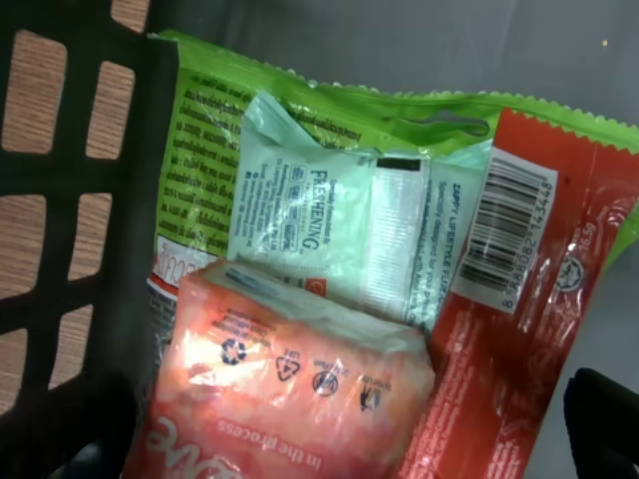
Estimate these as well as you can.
the spot at pixel (533, 212)/the spot at pixel (602, 36) farther from lens:
spot at pixel (602, 36)
farther target (the spot at pixel (336, 186), the spot at pixel (638, 375)):
spot at pixel (638, 375)
the spot at pixel (602, 36) distance from the spot at pixel (336, 186) (centimetres):
10.1
